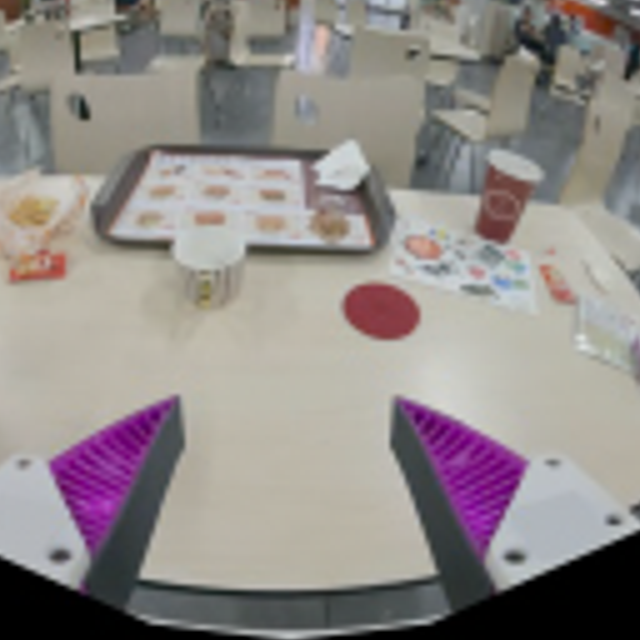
dark tray position in the image: (232,202)
the small pale cup camera distance: 46.2 centimetres.
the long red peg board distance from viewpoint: Not visible.
red coaster pixel: (382,312)
pixel of the tabletop: (282,387)
